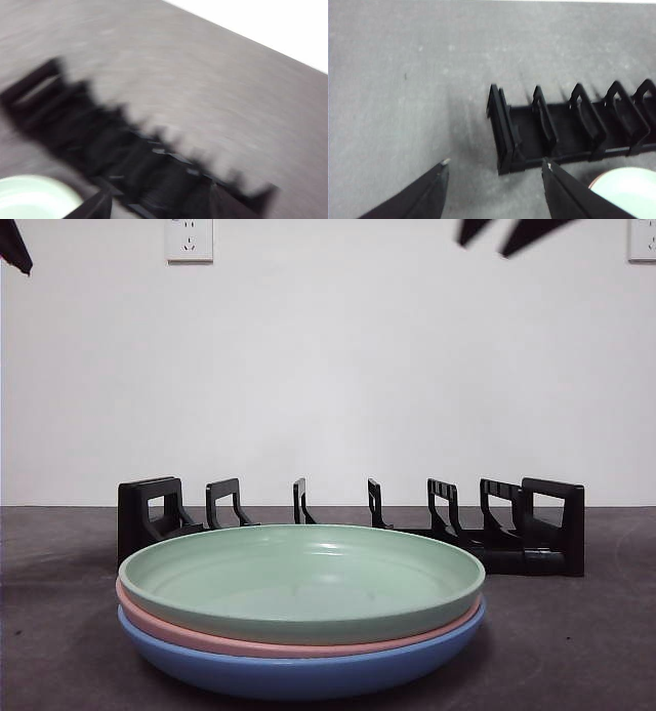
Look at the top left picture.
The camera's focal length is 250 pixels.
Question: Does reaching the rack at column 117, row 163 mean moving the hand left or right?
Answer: Left

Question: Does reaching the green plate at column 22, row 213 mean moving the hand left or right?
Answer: Left

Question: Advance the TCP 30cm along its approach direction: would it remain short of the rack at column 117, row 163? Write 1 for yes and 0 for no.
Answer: 0

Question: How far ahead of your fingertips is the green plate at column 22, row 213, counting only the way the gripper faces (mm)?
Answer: Roughly 185mm

